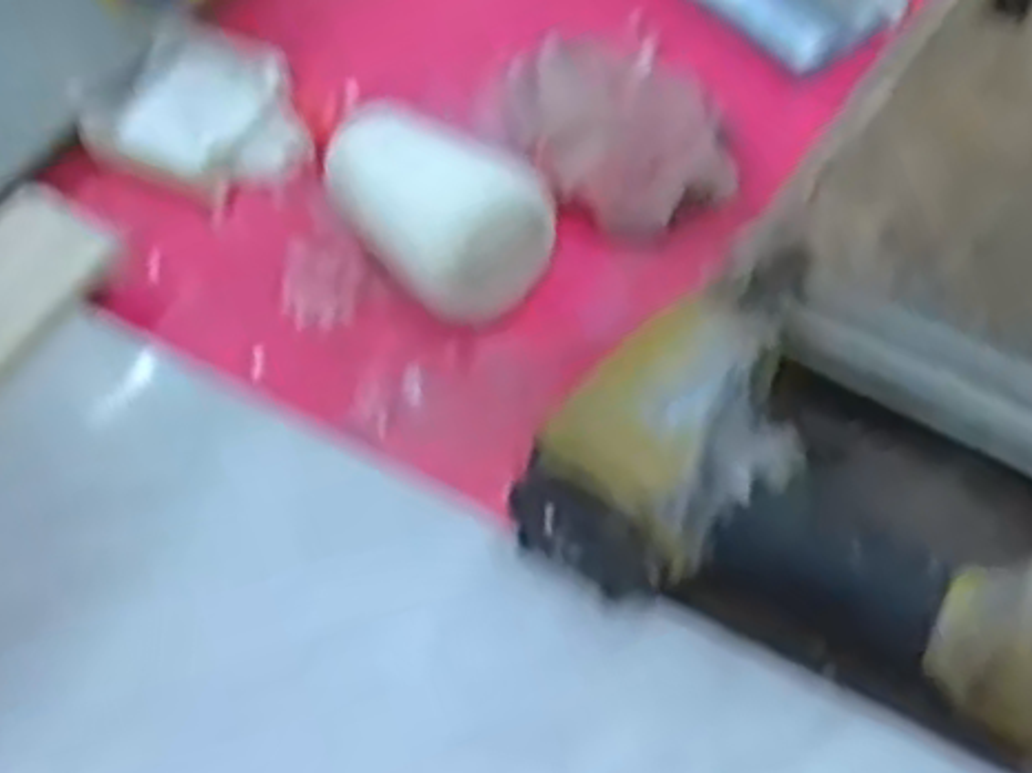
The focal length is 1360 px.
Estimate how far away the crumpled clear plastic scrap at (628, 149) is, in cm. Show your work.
Endpoints: (548, 37), (719, 204)
Actual size ≈ 10.4 cm
Size in the image = sqrt((719 - 548)^2 + (204 - 37)^2) = 239 px
Depth = focal length * actual size / size in the image = 1360 * 10.4 / 239 = 59.2 cm
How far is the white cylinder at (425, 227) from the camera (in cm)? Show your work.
Endpoints: (348, 116), (533, 289)
Actual size ≈ 10.4 cm
Size in the image = sqrt((533 - 348)^2 + (289 - 116)^2) = 253 px
Depth = focal length * actual size / size in the image = 1360 * 10.4 / 253 = 55.9 cm
